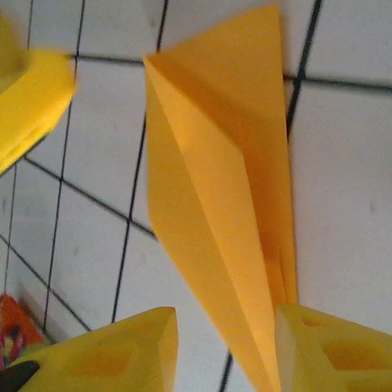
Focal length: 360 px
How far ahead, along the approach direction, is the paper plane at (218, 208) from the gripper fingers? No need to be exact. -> ~8 cm
